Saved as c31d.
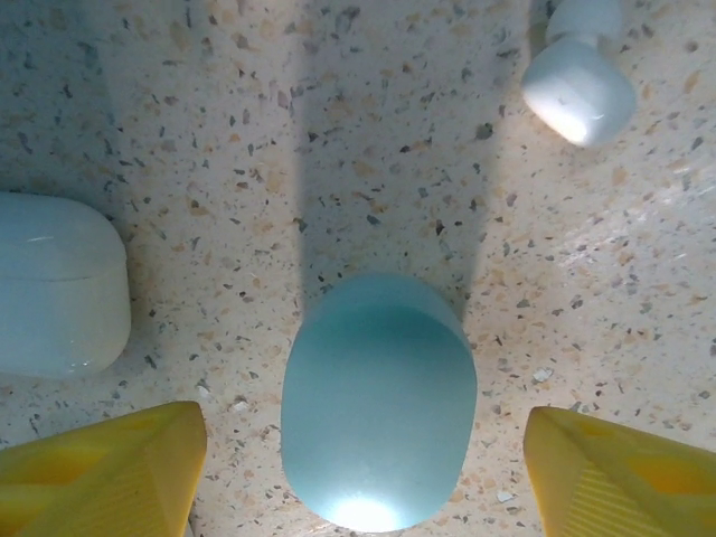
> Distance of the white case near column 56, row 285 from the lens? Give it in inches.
3.6 in.
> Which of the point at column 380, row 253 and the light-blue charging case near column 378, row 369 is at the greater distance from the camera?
That's the point at column 380, row 253.
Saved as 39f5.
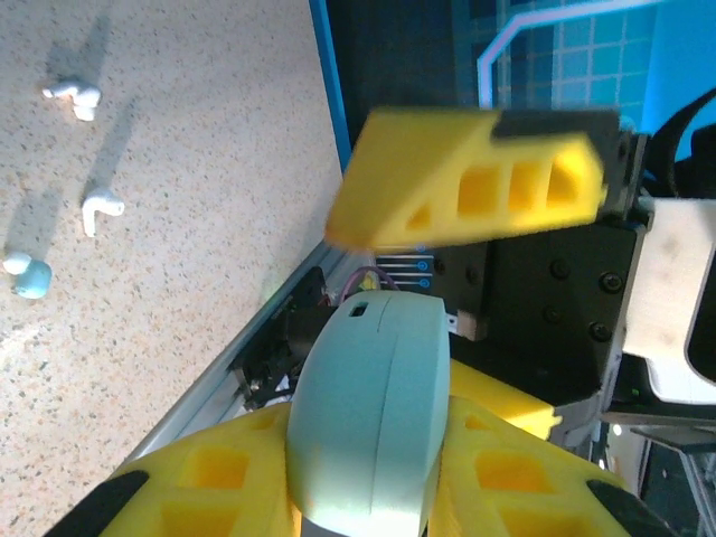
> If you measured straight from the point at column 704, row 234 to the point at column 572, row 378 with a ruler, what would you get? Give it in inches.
Close to 2.2 in.
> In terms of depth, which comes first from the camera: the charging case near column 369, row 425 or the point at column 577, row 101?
The closer one is the charging case near column 369, row 425.
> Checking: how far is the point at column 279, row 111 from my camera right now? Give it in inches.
19.4 in or so.
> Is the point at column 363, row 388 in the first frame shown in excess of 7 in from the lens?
No
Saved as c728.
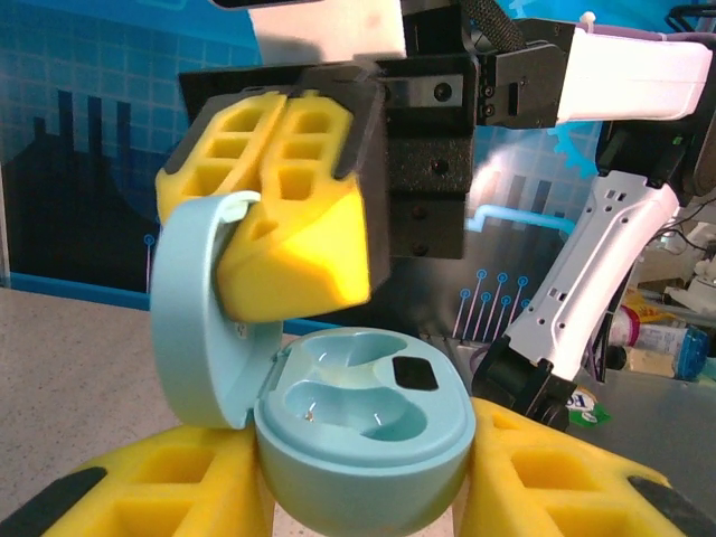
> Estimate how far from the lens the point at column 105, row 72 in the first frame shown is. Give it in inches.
About 3.8 in.
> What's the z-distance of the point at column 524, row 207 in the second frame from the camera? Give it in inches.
I'd say 3.8 in.
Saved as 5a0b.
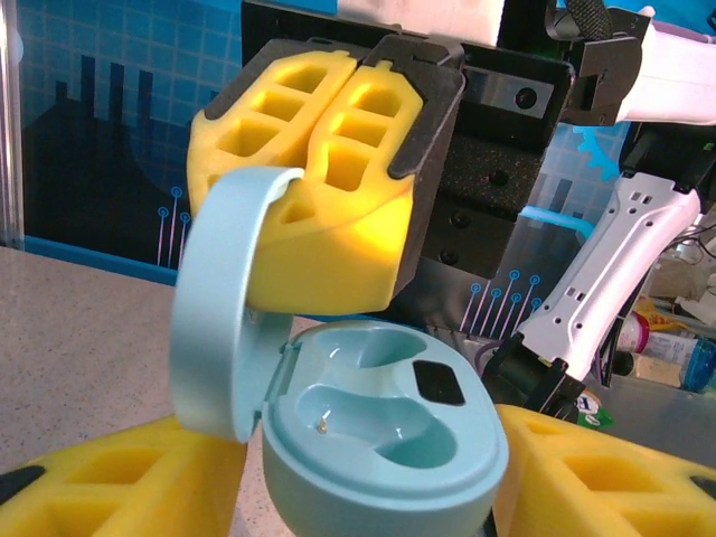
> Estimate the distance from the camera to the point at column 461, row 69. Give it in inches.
The depth is 4.6 in.
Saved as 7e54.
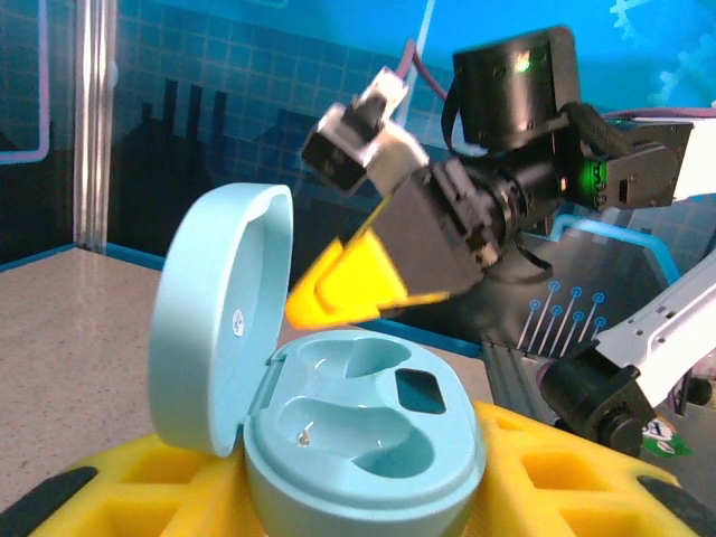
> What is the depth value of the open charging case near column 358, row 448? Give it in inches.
The camera is 2.8 in from the open charging case near column 358, row 448.
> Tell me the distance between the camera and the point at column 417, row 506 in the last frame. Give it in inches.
Close to 2.3 in.
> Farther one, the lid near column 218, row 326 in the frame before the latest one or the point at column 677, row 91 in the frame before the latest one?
The farther one is the point at column 677, row 91 in the frame before the latest one.
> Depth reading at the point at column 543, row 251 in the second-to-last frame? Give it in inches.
Its depth is about 28.2 in.
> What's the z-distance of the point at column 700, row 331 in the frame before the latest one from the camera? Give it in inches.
The camera is 43.9 in from the point at column 700, row 331 in the frame before the latest one.
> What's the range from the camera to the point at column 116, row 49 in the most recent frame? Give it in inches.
Roughly 27.5 in.
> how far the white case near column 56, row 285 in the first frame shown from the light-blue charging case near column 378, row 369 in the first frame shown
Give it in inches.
About 2.8 in apart.
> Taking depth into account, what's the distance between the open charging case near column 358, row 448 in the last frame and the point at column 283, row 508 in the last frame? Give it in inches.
I'd say 0.6 in.
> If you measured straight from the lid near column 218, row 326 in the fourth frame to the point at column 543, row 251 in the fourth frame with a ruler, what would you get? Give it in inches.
About 29.2 in apart.
